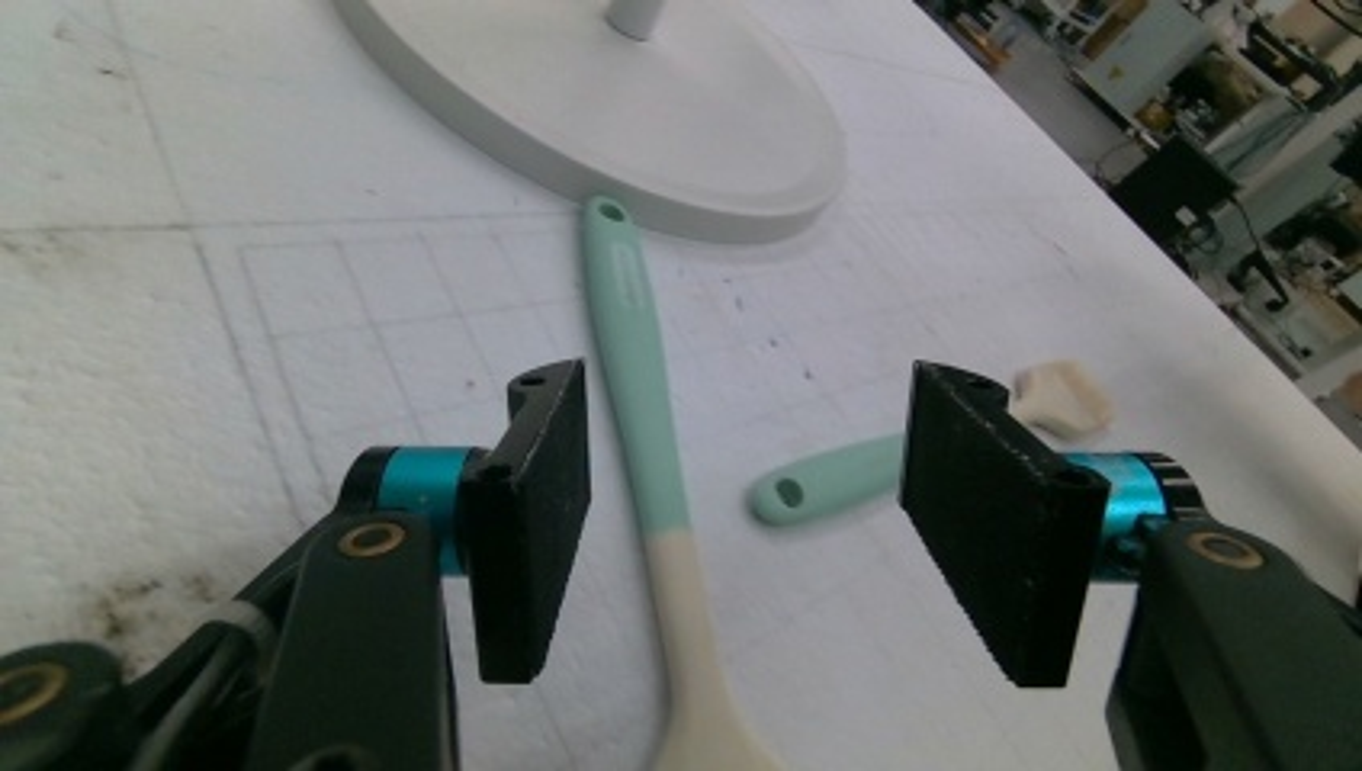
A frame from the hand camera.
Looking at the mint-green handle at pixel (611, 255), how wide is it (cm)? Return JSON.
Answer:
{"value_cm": 1.5}
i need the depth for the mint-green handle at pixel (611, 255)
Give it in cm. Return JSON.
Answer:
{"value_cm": 18.8}
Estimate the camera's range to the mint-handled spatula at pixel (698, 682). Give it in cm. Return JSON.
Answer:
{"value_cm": 13.5}
